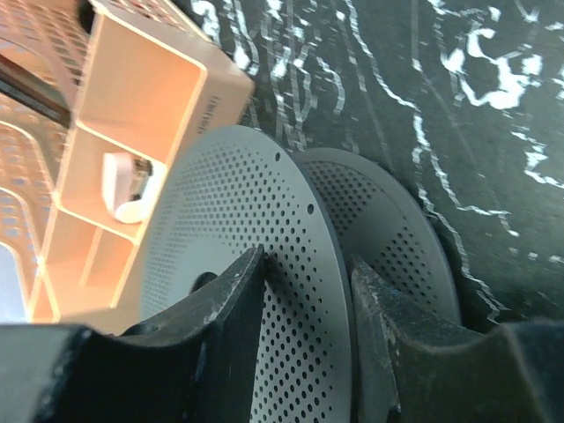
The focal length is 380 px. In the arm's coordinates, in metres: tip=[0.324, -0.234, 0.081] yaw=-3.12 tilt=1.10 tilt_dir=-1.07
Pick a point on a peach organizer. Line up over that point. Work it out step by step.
Peach organizer: at (152, 84)
Going straight down, the gripper lands at: (303, 260)
Gap right in the image ~ -0.183 m
Gap up in the image ~ 0.124 m
Image right, in the arm's axes = (cos(yaw), sin(yaw)) = (cos(-3.12), sin(-3.12)) = (-1.000, -0.022)
Image up, in the arm's axes = (-sin(yaw), cos(yaw)) = (0.022, -1.000)
Move = gap right * image right + gap up * image up = -0.183 * (-1.000, -0.022) + 0.124 * (0.022, -1.000) = (0.186, -0.120) m
Target = tip + move = (0.324, -0.234) + (0.186, -0.120) = (0.510, -0.354) m
Distance to move = sqrt(0.186**2 + (-0.120)**2) = 0.221 m
Lined up to begin with (within 0.02 m)? 0.221 >= 0.02, so no
